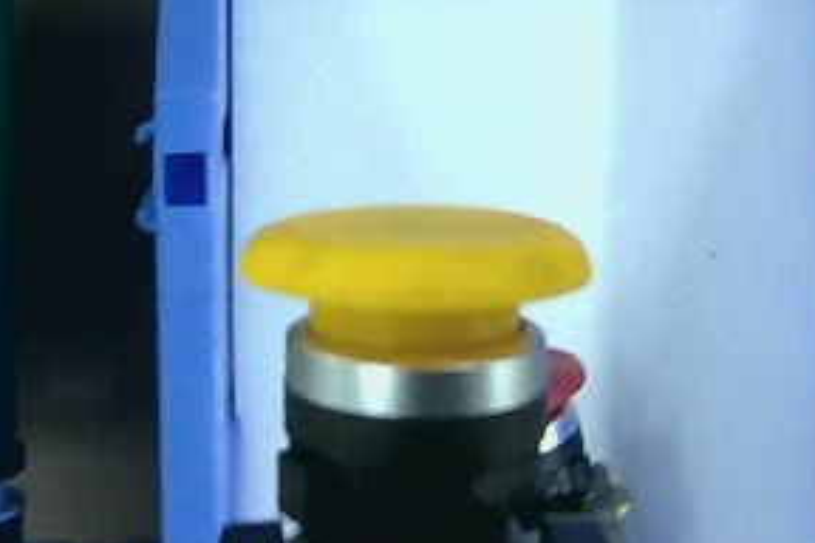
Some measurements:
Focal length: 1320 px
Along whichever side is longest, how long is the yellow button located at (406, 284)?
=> 3.8 centimeters, roughly.
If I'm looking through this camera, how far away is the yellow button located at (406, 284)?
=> 14.6 centimeters or so.
